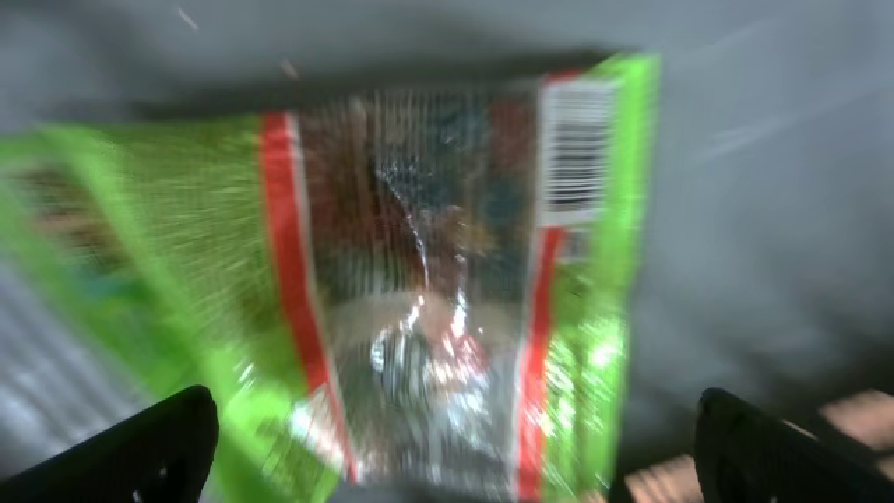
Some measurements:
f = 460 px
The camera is 14 cm above the tabletop.
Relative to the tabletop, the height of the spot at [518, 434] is 2 cm.
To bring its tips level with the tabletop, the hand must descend 7 cm.
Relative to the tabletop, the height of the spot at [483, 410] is 2 cm.
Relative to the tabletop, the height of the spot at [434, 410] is 2 cm.
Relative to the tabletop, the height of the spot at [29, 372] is 0 cm.
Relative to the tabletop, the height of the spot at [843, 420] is 2 cm.
